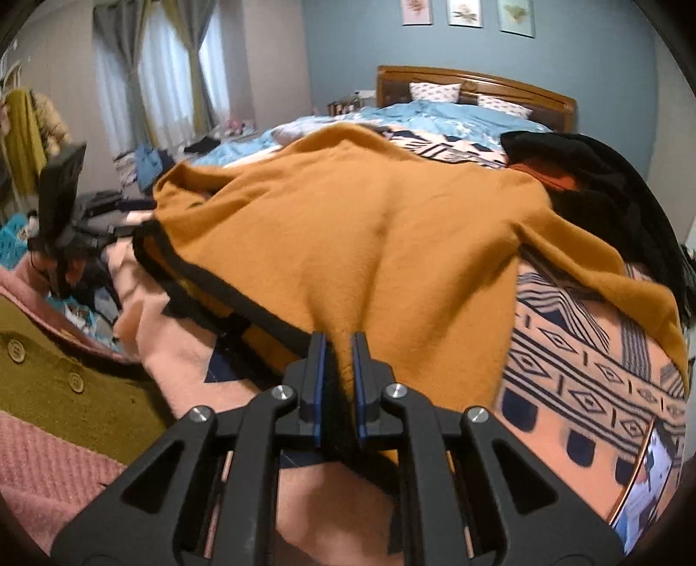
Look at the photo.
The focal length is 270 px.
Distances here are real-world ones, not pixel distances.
The distance of the spot at pixel x=400, y=89 from the spot at pixel x=229, y=68 is about 6.1 ft.
The spot at pixel x=449, y=99 is at a depth of 5.6 ft.
The spot at pixel x=464, y=99 appears at a camera distance of 5.6 ft.
The camera sees the spot at pixel x=499, y=237 at a depth of 0.7 ft.
Between the spot at pixel x=450, y=117 and the spot at pixel x=255, y=235, the more distant from the lens is the spot at pixel x=450, y=117.
In this image, the depth of the spot at pixel x=400, y=89 is roughly 6.7 ft.
From where the picture was taken, the spot at pixel x=229, y=68 is about 6.9 ft away.
